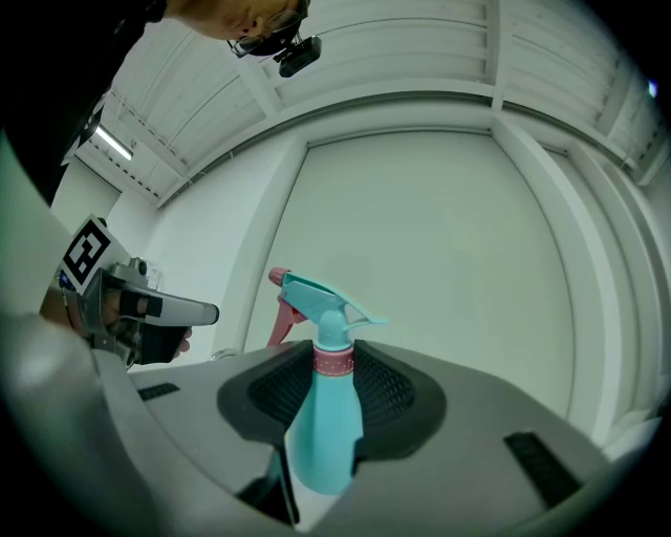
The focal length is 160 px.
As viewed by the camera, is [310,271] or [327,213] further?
[327,213]

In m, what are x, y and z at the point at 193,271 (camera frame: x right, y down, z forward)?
(-0.845, 0.030, 0.749)

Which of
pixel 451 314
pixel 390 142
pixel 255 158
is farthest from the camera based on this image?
pixel 255 158

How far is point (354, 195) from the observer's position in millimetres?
812

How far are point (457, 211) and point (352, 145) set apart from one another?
0.91 meters

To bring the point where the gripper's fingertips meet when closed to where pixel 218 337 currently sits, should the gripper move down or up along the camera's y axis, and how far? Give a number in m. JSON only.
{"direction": "down", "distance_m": 0.248}

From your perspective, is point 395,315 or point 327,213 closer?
point 395,315

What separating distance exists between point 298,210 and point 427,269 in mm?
749

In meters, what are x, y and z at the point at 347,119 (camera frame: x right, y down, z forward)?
(0.085, -1.136, 0.962)

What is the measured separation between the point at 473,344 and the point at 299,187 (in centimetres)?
122.7

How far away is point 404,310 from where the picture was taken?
527 millimetres

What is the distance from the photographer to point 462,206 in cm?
60.6

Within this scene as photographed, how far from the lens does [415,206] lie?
0.68 metres

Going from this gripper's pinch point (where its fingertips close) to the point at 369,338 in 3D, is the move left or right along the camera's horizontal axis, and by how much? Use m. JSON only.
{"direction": "right", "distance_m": 0.123}

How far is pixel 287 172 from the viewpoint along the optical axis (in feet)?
3.25

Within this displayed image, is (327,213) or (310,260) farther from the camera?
(327,213)

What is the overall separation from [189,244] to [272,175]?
2.577 ft

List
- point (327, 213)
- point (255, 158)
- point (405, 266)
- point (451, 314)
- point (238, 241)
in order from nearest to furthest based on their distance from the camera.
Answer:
point (451, 314) → point (405, 266) → point (238, 241) → point (327, 213) → point (255, 158)

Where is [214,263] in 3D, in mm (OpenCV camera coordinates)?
(-627, -12, 696)

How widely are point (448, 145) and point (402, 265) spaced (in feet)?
3.24

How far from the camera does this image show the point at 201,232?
0.89m

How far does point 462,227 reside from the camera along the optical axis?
572mm

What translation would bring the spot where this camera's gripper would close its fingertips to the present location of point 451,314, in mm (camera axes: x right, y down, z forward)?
(409, 115, 365)

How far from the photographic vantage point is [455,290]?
497 millimetres

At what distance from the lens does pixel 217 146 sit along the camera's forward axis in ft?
4.30

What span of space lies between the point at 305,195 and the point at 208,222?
0.72 metres

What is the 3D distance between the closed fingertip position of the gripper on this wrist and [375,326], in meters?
0.48
